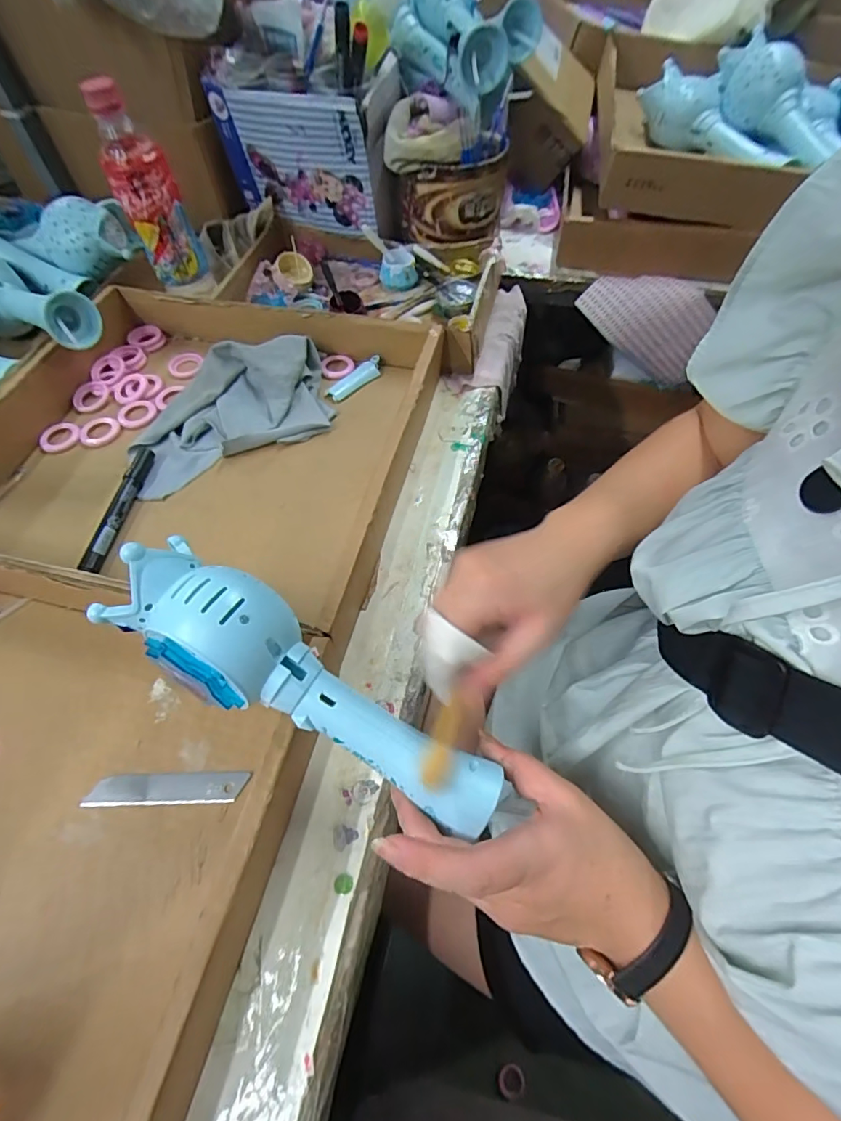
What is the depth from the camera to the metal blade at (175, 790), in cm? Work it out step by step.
Edges: (89, 792), (245, 787)
Actual span across the view ~ 9.9 cm
Span in pixels = sqrt((245 - 89)**2 + (792 - 787)**2) = 156 px
Focal length ~ 490 px
Distance from the camera = focal length * actual span / span in pixels = 490 * 9.9 / 156 = 31.1 cm
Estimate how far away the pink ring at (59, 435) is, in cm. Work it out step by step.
Edges: (38, 445), (80, 431)
Actual span across the view ~ 4.4 cm
Span in pixels = sqrt((80 - 38)**2 + (445 - 431)**2) = 44 px
Distance from the camera = focal length * actual span / span in pixels = 490 * 4.4 / 44 = 49.0 cm
